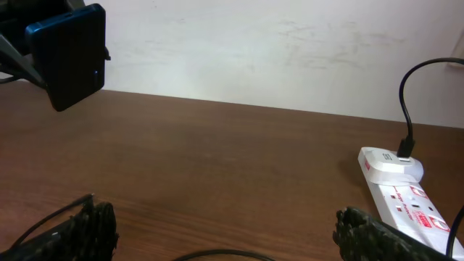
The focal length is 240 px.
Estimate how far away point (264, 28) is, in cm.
54.2
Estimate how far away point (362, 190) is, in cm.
35.8
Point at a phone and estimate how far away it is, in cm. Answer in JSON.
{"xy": [65, 38], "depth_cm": 22.5}
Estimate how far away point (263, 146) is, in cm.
45.9
